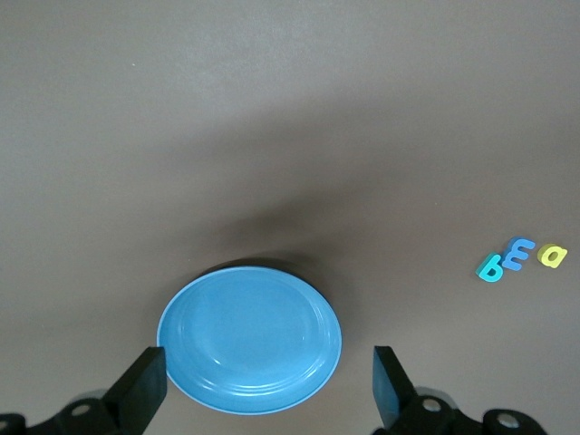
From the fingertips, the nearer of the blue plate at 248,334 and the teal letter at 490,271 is the blue plate.
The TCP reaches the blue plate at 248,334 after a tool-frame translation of 4.0 cm left, 8.6 cm down and 22.5 cm forward.
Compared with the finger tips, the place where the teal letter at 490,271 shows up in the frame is higher.
